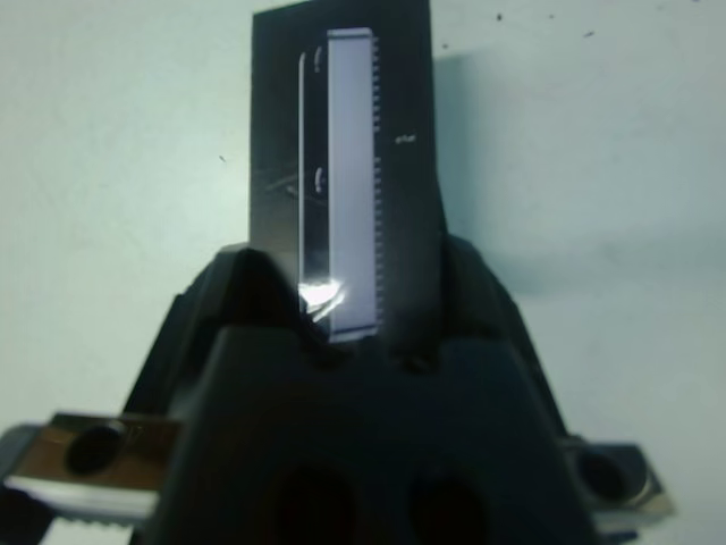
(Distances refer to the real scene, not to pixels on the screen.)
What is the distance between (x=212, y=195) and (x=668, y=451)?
8.59 inches

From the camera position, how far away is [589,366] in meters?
0.129

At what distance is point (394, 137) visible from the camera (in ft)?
0.313

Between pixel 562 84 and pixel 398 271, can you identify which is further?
pixel 562 84

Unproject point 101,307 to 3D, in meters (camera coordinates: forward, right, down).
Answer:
(0.185, -0.133, 0.018)

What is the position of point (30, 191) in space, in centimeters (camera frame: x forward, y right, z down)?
(18.5, -17.6, -4.7)

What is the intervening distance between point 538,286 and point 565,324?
0.69 inches

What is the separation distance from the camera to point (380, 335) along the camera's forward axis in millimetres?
91

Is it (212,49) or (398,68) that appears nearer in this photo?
(398,68)

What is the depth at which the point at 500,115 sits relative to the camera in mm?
123

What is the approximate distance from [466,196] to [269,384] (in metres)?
0.112

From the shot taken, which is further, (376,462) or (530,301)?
(530,301)

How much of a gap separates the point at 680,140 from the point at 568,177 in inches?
1.43

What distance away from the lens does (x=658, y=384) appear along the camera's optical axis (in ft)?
0.404

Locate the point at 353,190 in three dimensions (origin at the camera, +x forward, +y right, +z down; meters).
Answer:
(0.097, 0.003, -0.024)

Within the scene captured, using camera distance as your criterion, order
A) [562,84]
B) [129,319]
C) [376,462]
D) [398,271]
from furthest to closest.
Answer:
1. [129,319]
2. [562,84]
3. [398,271]
4. [376,462]

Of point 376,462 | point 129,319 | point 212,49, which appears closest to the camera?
point 376,462

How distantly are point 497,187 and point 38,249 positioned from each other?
0.798 feet

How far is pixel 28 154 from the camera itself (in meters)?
0.182

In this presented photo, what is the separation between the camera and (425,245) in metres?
0.091

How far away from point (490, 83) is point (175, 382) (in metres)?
0.138

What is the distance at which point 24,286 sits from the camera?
0.647ft

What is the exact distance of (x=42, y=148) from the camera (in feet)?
0.586
